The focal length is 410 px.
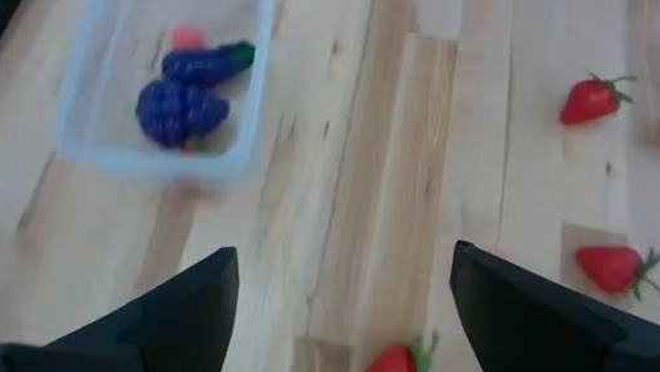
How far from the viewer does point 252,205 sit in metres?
0.31

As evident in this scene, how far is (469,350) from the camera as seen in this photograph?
0.28 metres

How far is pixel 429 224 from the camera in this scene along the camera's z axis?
30.4 cm

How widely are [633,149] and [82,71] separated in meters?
0.40

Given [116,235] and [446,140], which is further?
[446,140]

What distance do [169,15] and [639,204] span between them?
1.348 feet

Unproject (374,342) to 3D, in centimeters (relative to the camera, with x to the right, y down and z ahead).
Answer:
(2.9, 10.4, 27.5)

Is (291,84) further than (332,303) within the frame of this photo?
Yes

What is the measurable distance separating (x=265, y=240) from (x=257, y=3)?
0.22 m

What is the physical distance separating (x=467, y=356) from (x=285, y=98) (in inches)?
9.13

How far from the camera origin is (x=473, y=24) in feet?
1.21

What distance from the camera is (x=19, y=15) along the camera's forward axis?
364 millimetres

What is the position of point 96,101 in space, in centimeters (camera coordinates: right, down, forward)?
(-19.7, -7.1, 33.5)

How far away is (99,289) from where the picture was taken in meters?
0.28

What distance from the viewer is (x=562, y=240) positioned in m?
0.30

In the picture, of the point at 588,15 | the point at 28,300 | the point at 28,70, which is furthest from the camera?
the point at 588,15

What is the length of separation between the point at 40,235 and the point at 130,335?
0.30 m

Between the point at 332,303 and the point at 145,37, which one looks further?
the point at 145,37

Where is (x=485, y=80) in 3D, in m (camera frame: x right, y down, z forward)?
(0.127, -0.086, 0.348)

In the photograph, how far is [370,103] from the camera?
1.110 feet

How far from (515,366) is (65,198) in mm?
329

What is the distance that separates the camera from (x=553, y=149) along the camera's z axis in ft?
1.07

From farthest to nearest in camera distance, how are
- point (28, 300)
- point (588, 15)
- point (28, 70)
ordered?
point (588, 15) > point (28, 70) > point (28, 300)
